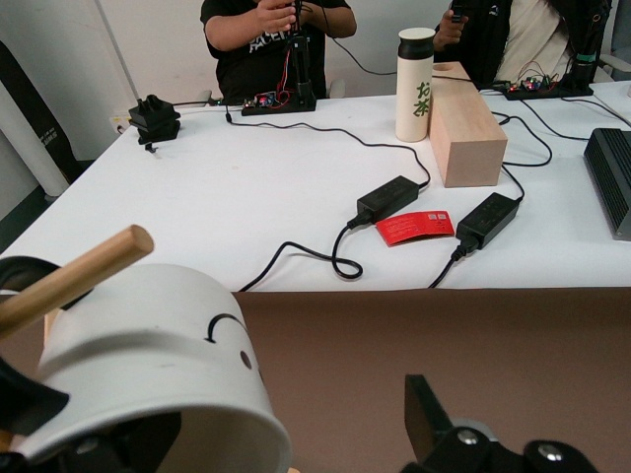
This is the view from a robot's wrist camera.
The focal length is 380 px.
How much distance lies between the surface at <455, 33> and the surface at <585, 28>, point to point? Measure in millimetres.
about 324 mm
Which has more distance from the camera: the surface at <578, 169> or the surface at <585, 28>?
the surface at <585, 28>
How far does the camera sit from the surface at <455, 33>? Measure in millimetres.
about 1096 mm
Taking 50 mm as the threshold, is the surface at <89, 252> beyond it from the camera? Yes or no?
yes
Check whether the distance from the camera to the surface at <275, 39> exceeds 600 mm. Yes or no?
yes
